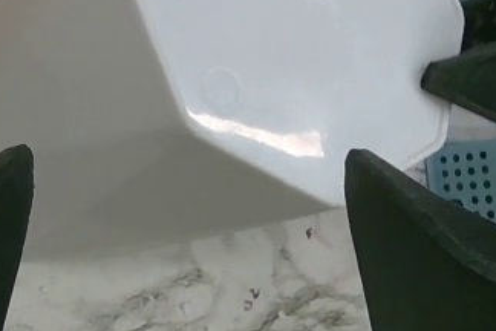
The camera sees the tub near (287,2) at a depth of 21.4 centimeters.
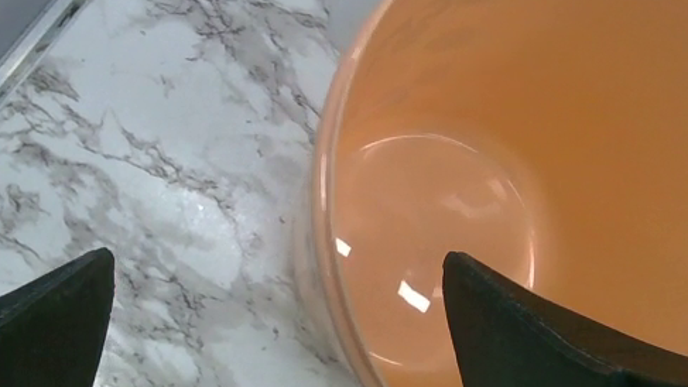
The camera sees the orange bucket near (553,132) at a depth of 35.6 centimeters.
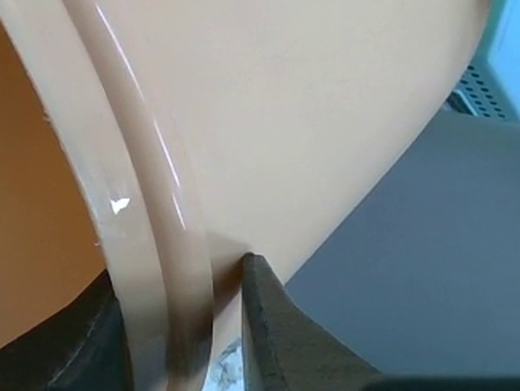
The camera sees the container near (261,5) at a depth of 13.8 centimeters.
